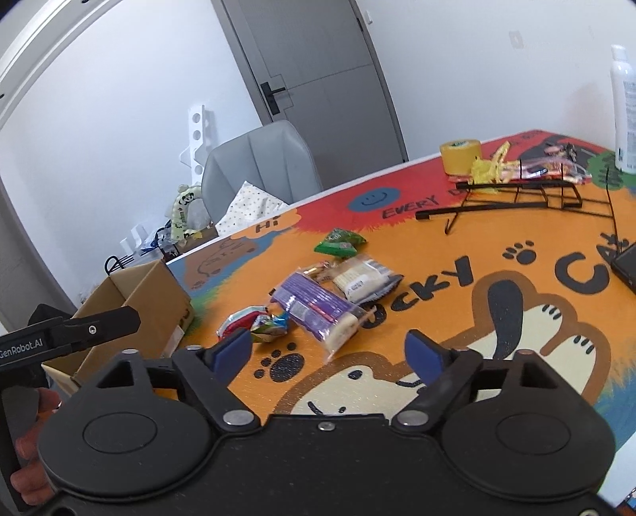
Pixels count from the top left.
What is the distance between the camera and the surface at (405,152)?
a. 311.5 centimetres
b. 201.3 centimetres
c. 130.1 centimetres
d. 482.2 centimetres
b
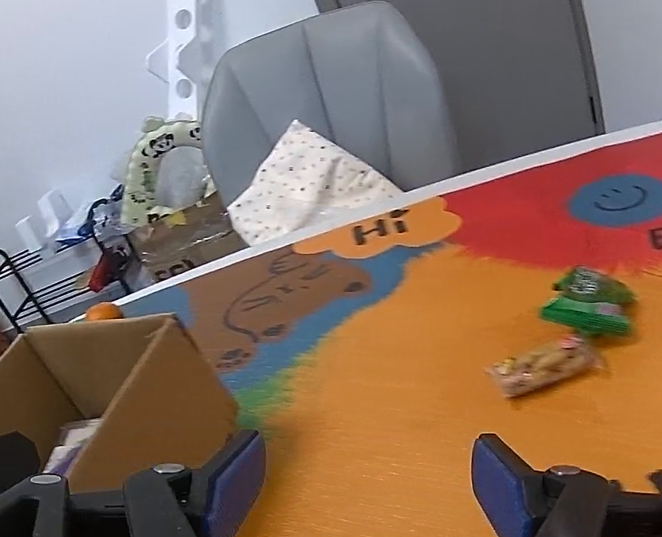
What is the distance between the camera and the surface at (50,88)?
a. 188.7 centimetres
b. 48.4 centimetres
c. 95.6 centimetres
a
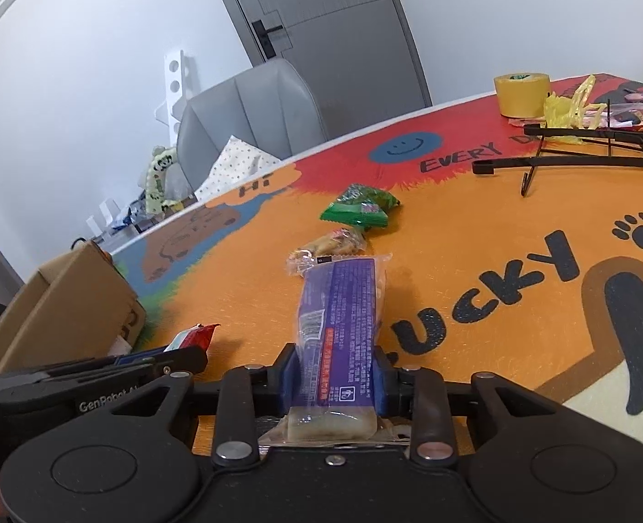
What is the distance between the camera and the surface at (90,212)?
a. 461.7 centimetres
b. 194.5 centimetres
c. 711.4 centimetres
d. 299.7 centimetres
b
